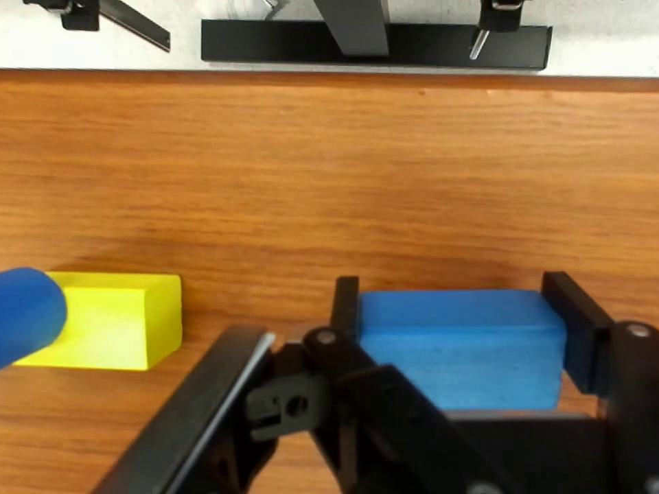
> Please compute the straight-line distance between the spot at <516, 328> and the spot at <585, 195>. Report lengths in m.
0.073 m
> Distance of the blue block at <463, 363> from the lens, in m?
0.142 m
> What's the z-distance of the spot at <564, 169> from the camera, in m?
0.182 m
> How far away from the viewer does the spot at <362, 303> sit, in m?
0.158 m
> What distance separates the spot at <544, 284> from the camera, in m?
0.157 m
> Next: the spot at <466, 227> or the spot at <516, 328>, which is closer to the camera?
the spot at <516, 328>
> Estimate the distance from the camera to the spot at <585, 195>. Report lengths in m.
0.181 m
